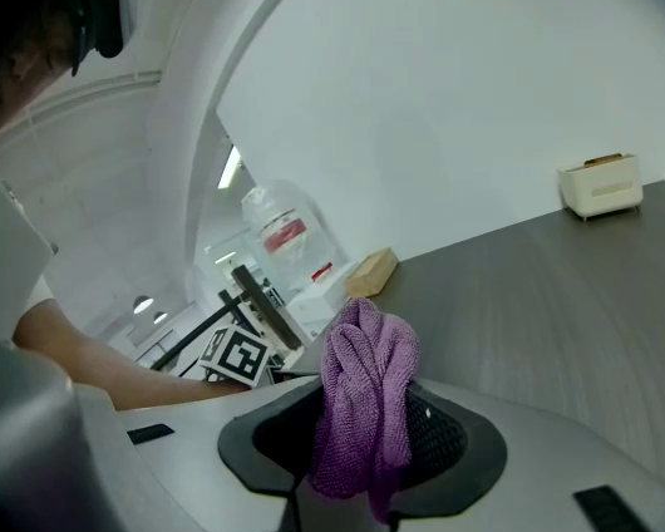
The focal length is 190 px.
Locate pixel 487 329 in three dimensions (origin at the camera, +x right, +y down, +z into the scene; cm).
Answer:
(23.5, 9.4, 22.1)

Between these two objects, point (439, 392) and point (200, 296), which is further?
point (200, 296)

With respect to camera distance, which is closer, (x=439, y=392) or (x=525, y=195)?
(x=439, y=392)

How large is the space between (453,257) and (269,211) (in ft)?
2.198

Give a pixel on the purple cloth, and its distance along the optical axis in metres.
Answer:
(364, 374), 0.078 metres

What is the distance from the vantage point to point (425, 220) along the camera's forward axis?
0.613 metres

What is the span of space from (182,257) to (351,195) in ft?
11.747

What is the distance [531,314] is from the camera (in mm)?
181

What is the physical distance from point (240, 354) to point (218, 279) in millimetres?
4207

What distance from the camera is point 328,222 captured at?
0.871m

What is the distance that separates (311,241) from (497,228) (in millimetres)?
667

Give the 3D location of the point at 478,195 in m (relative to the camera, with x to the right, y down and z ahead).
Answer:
(0.440, -0.231, 0.468)

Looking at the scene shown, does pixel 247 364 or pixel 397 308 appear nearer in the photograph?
pixel 247 364

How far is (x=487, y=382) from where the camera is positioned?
15.6 cm

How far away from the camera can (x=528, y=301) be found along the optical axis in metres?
0.201

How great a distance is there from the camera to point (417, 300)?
42.5cm

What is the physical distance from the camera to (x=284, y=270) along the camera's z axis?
0.783 metres

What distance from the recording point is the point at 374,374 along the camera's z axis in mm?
80
